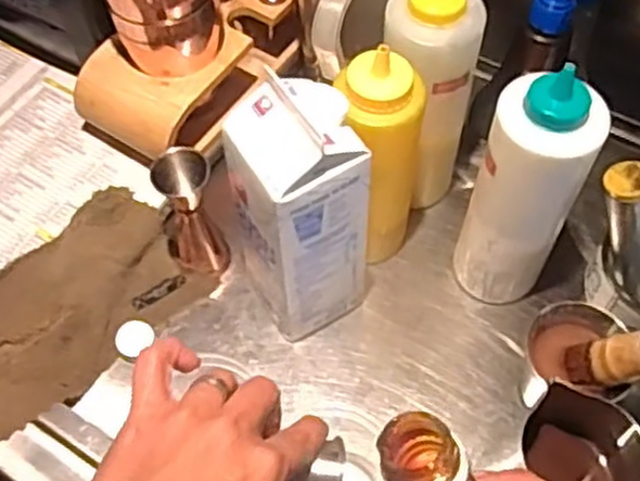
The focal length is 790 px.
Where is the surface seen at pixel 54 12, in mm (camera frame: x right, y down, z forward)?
(-232, -199, 673)

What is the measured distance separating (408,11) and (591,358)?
0.873 ft

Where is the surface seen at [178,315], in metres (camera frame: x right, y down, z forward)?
(-0.117, 0.061, 0.654)

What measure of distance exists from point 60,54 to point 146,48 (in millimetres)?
174

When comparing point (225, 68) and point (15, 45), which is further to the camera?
point (15, 45)

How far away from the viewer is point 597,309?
0.56 metres

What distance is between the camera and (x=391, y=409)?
0.61 meters

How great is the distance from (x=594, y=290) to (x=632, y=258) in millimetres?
36

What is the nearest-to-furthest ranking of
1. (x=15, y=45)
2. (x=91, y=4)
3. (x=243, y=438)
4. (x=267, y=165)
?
(x=243, y=438)
(x=267, y=165)
(x=91, y=4)
(x=15, y=45)

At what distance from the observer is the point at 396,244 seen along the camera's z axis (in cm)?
66.9

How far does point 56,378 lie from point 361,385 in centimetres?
23.4

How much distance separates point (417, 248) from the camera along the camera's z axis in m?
0.68

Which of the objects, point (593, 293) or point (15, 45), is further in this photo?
point (15, 45)

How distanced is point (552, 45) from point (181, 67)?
0.30 m

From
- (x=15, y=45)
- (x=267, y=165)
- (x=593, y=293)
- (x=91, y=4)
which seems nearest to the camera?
(x=267, y=165)

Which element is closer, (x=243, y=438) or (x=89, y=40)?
(x=243, y=438)

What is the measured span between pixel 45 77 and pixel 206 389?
47.0cm

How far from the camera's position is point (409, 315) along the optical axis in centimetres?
65.3

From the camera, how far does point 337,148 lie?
46.7 centimetres

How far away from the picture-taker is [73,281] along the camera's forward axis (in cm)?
62.5

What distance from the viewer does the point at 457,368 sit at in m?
0.63

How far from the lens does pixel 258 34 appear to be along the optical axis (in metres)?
0.75

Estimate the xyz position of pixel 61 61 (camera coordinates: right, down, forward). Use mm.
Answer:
(-257, -178, 768)
